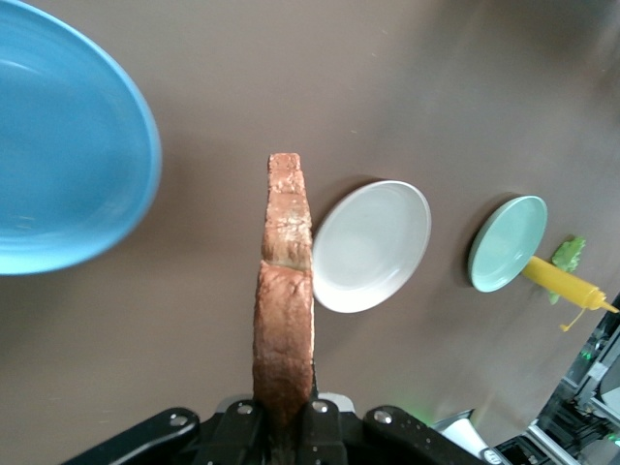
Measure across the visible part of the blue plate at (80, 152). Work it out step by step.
Physical size ≈ 17.8 cm
Edge pixels: (80, 33), (80, 262)
Apparent size = 262 - 33 = 229 px
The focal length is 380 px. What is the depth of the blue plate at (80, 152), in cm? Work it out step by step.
Distance from the camera = focal length · physical size / apparent size = 380 · 17.8 / 229 = 29.5 cm
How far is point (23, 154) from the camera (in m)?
0.29
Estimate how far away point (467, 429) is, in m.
0.98
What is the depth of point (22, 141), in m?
0.28
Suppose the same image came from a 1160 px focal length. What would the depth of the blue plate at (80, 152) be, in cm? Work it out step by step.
Distance from the camera = focal length · physical size / apparent size = 1160 · 17.8 / 229 = 90.2 cm
